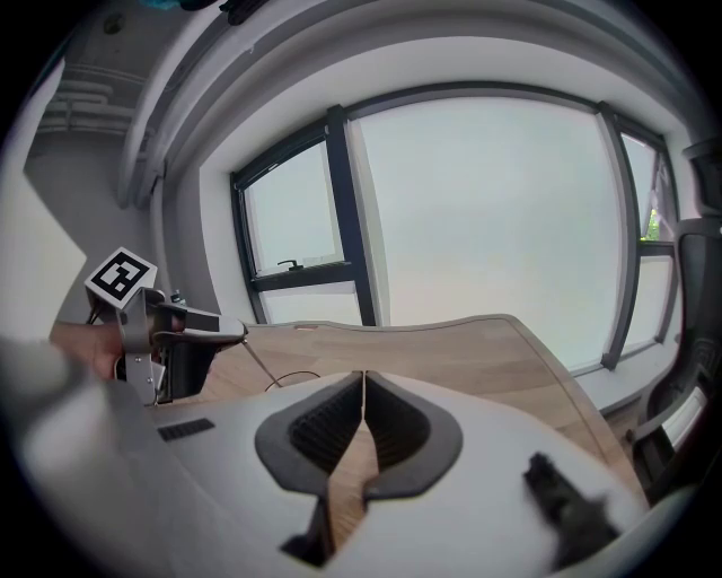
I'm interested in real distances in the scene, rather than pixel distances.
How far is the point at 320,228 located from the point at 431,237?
0.62 metres

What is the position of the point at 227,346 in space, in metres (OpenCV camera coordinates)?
(-0.178, 0.076, 0.183)

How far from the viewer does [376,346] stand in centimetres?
41.7

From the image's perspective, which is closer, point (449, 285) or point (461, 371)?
point (461, 371)

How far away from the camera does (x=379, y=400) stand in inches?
3.45

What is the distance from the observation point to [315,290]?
3.463 feet

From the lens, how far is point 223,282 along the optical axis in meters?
0.99

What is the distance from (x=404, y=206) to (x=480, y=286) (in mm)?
545

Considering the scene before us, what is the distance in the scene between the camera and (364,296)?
852 mm

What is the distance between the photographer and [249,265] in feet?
3.78

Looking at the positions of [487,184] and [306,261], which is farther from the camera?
[306,261]

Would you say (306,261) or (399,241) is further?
(306,261)

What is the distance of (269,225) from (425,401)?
132.2 centimetres

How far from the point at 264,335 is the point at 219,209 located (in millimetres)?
1059

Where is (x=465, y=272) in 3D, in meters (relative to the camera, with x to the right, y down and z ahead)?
(0.500, -0.077, 0.759)

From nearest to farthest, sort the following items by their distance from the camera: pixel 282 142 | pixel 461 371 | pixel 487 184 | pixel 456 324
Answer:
pixel 461 371, pixel 456 324, pixel 487 184, pixel 282 142

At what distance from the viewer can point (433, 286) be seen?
829 mm

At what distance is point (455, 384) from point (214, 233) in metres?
1.48

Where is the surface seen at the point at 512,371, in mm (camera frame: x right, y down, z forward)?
(270, 151, 230)

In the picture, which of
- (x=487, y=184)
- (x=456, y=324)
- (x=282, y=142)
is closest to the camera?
(x=456, y=324)

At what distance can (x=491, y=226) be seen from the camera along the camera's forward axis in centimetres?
66.3

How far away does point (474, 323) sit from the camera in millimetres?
423

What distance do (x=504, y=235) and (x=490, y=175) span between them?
29.3 cm
